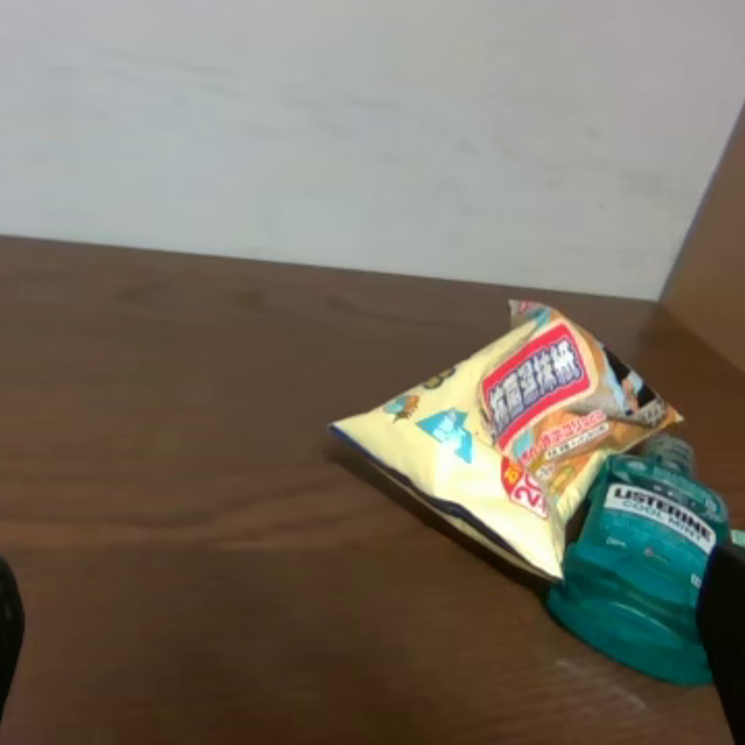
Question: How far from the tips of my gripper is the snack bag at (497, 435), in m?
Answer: 0.276 m.

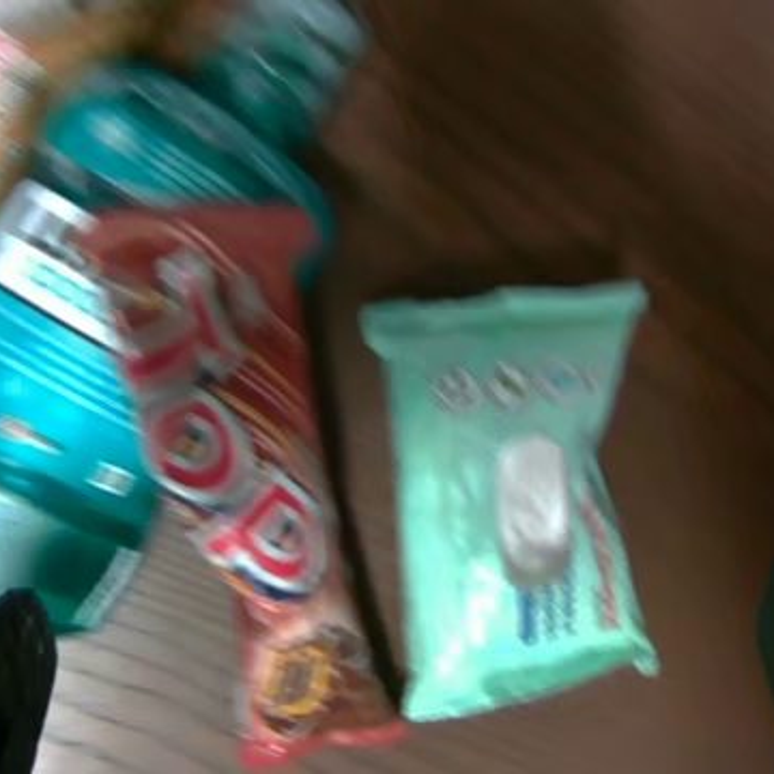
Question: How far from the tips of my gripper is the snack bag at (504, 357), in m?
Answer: 0.123 m.

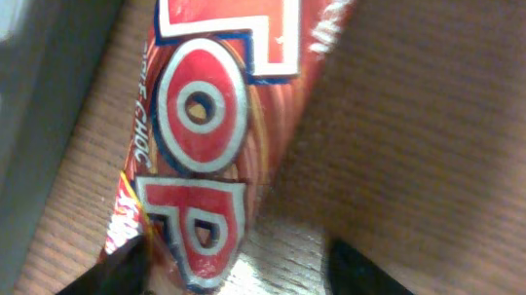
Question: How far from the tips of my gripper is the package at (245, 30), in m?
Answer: 0.064 m.

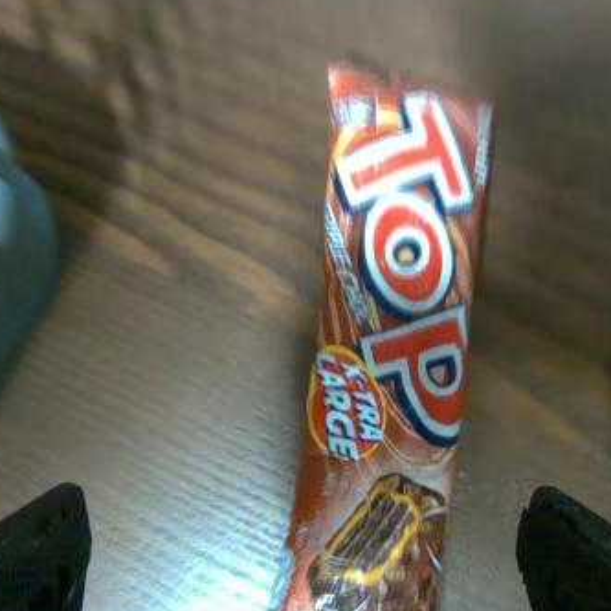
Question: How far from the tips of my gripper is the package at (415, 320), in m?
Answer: 0.079 m.

